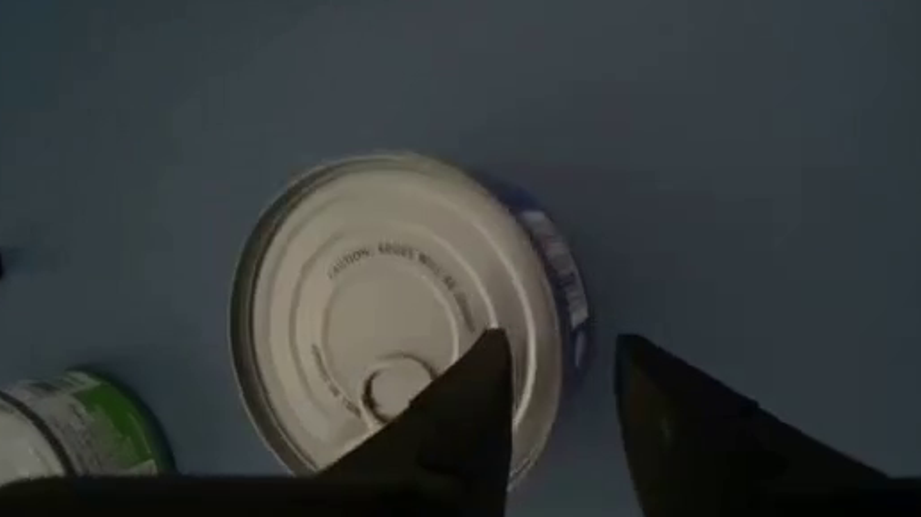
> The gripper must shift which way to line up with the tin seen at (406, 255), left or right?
Left
